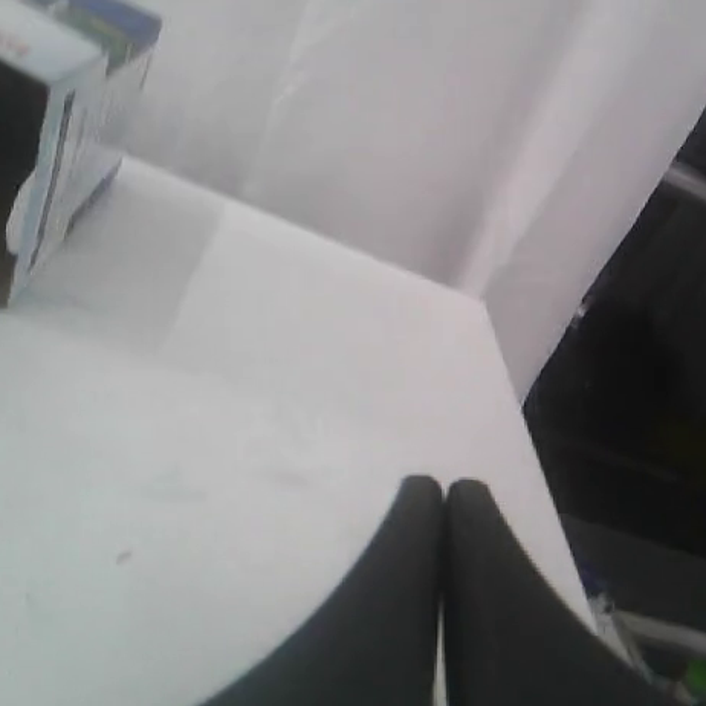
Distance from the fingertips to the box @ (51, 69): 38.8 centimetres.
